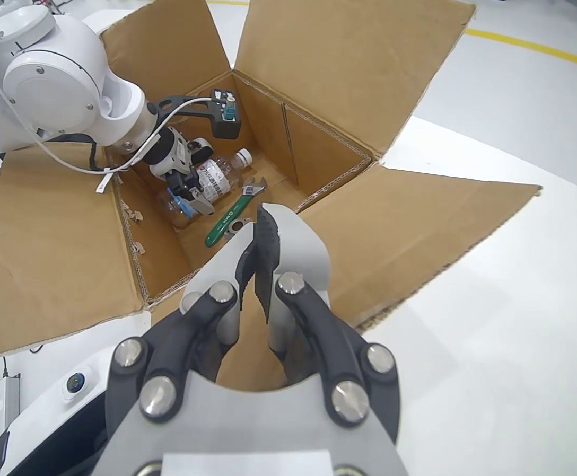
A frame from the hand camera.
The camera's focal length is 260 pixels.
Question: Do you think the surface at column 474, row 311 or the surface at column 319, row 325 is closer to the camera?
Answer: surface at column 319, row 325

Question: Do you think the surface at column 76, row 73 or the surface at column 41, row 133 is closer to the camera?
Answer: surface at column 76, row 73

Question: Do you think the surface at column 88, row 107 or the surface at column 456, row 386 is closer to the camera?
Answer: surface at column 88, row 107

